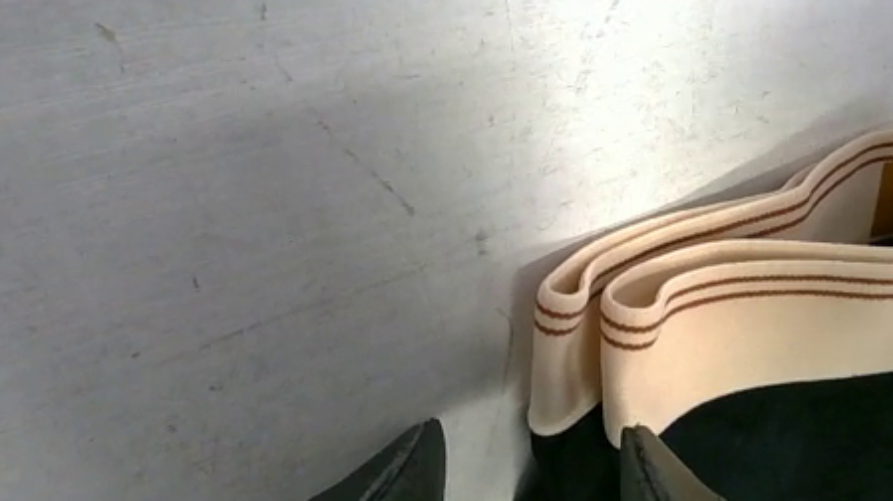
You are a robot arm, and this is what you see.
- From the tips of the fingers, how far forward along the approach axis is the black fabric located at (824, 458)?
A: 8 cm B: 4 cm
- B: 4 cm
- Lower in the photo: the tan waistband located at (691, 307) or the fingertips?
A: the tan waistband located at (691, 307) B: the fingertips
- B: the fingertips
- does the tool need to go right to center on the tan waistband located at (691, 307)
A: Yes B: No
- A: Yes
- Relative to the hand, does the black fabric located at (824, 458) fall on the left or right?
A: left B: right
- B: right
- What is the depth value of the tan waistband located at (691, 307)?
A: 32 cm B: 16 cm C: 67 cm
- B: 16 cm
